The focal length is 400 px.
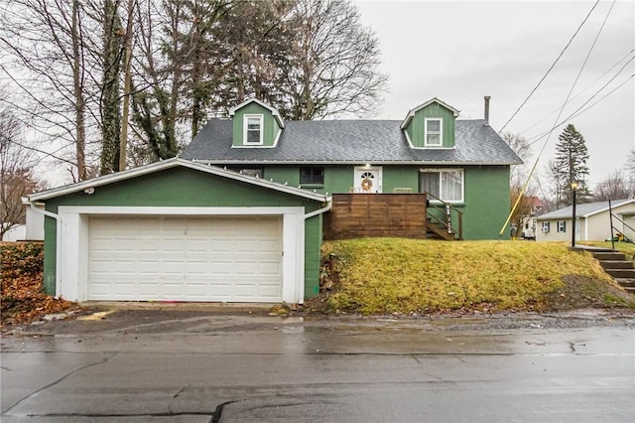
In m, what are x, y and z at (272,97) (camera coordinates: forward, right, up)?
(25.39, -2.84, 7.15)

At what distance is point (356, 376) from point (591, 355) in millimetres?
3759

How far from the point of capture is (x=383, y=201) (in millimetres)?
13727

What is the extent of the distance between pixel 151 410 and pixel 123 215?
7.21 meters

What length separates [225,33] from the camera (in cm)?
2183

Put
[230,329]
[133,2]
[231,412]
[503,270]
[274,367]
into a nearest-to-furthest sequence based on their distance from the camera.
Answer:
[231,412]
[274,367]
[230,329]
[503,270]
[133,2]

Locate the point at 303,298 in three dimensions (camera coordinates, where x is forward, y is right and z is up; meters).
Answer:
(9.70, -0.35, -2.09)

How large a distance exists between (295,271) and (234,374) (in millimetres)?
4683

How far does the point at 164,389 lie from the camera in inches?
180

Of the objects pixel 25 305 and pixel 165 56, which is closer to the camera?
pixel 25 305

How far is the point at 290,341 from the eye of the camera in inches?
272

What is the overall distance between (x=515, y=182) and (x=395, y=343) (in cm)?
3544

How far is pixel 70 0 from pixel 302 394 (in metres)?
14.7

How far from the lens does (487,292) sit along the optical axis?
10117 millimetres

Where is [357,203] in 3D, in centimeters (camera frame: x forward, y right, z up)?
(1371, 137, 29)

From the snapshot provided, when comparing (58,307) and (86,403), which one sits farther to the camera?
(58,307)

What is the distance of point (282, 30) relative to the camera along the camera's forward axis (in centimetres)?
2400

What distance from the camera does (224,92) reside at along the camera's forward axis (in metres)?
23.4

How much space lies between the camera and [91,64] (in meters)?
14.6

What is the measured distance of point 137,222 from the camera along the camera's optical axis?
10.3m

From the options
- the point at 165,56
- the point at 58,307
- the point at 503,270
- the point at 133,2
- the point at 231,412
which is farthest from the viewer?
the point at 165,56

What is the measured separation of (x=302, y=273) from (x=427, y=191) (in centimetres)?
896
